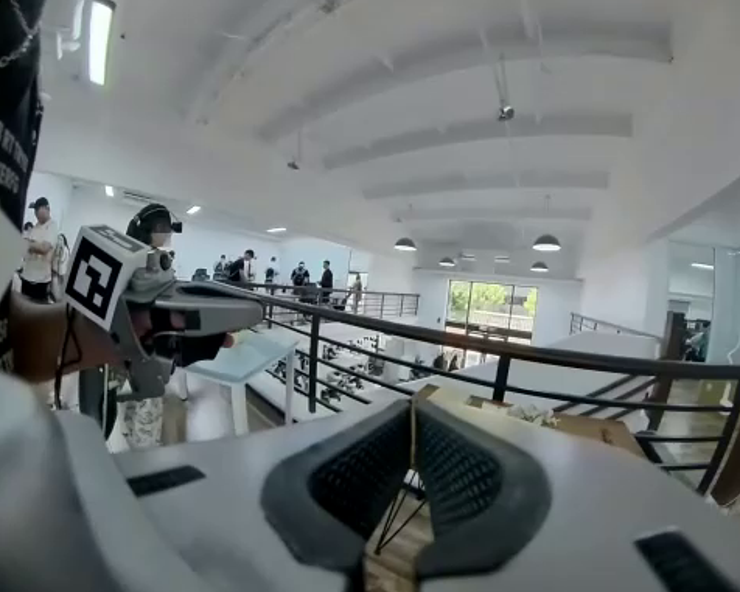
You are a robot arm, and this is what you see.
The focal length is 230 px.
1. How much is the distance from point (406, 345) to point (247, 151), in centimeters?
They're about 799.4 cm apart.
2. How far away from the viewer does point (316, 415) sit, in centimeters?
Looks like 188.9 cm.
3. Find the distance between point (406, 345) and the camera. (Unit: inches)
361.1 in, roughly.
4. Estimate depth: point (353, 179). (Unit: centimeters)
Roughly 531.6 cm.
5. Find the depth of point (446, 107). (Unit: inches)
It's 99.9 in away.
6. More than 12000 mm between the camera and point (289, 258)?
No.
